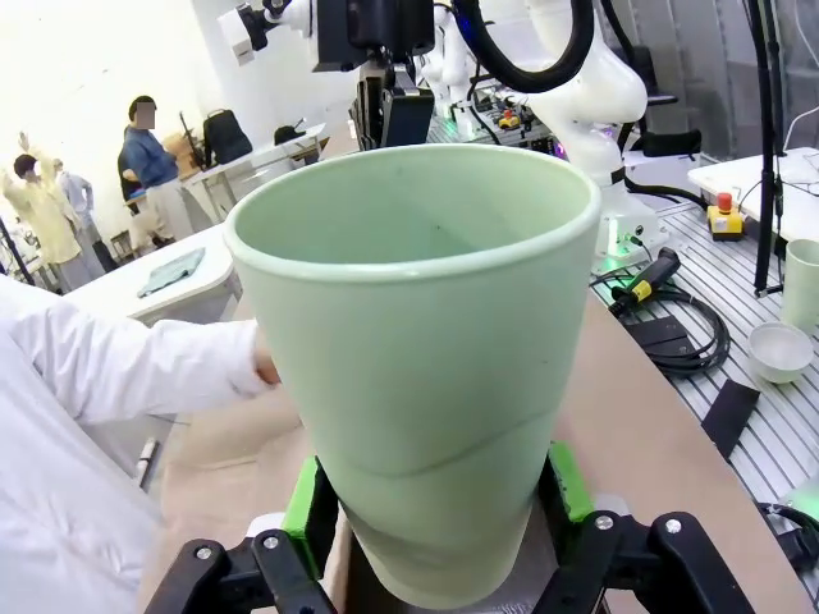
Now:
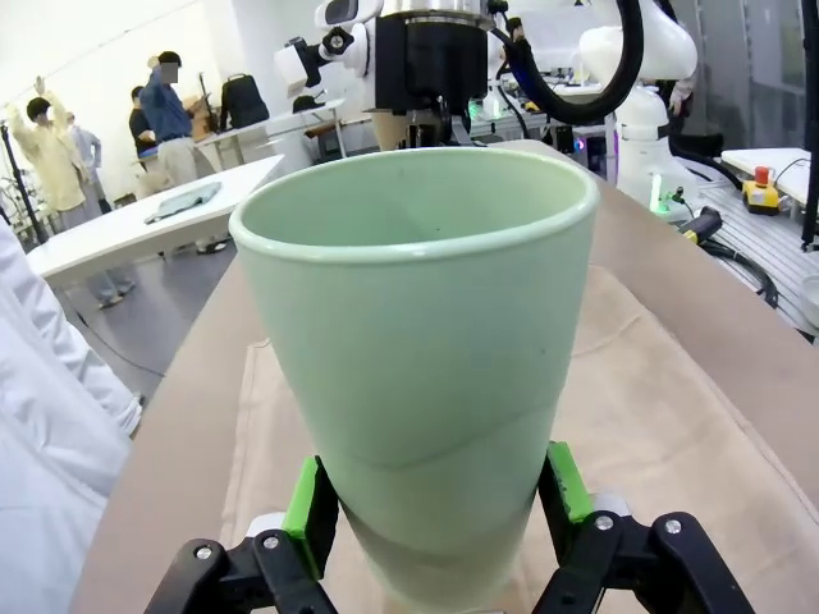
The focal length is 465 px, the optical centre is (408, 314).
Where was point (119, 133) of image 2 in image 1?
[109, 171]
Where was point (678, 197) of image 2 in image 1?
[637, 239]
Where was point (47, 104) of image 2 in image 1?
[34, 159]
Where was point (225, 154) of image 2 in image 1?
[214, 189]
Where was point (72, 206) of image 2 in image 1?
[69, 258]
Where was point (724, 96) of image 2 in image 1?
[705, 79]
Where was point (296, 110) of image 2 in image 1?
[278, 142]
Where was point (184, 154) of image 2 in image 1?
[172, 195]
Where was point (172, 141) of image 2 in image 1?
[158, 185]
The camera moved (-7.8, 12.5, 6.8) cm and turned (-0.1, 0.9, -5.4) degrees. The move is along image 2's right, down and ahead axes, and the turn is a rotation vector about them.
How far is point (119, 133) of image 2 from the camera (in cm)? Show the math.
Match in image 1: (109, 171)
Lens distortion: too large to triangulate
Depth ≈ 457.9 cm
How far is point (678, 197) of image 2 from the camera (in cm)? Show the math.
Match in image 1: (637, 239)
Lens distortion: too large to triangulate
Depth ≈ 81.1 cm
